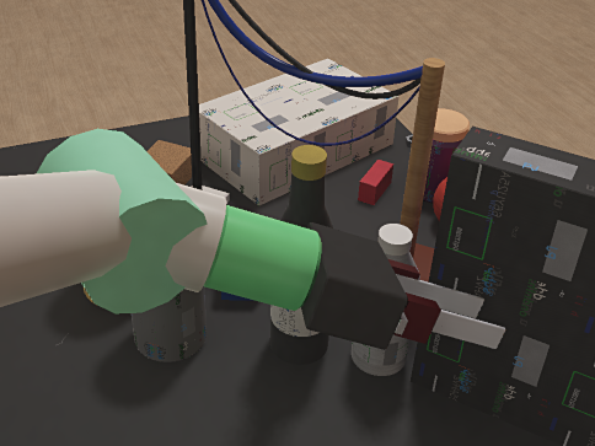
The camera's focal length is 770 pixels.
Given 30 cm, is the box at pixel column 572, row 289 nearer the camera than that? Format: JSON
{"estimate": false}
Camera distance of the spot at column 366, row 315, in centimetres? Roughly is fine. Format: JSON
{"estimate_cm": 55}
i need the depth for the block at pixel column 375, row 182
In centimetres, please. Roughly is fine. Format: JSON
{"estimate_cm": 98}
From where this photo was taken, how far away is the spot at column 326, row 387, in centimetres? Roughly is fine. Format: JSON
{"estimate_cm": 76}
